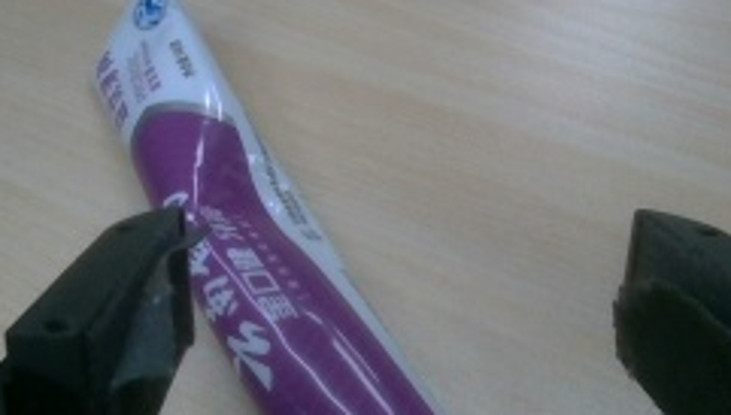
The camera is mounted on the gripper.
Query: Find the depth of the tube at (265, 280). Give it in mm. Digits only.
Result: 135
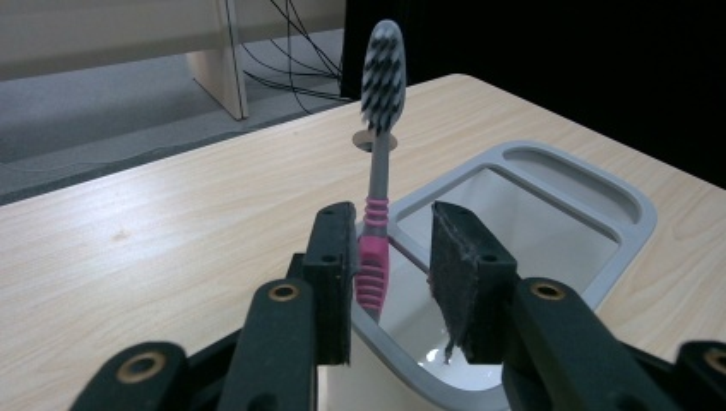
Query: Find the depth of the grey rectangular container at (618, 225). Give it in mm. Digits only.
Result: 151
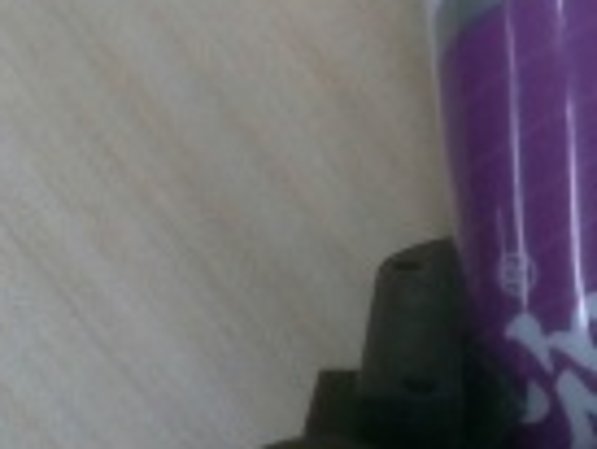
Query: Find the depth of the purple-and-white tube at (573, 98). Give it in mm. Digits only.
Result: 77
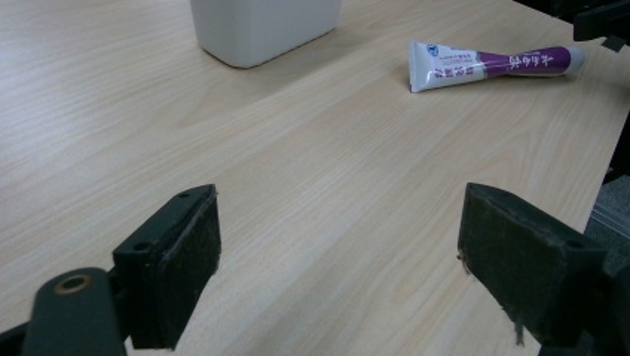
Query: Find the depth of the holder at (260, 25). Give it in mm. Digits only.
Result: 245
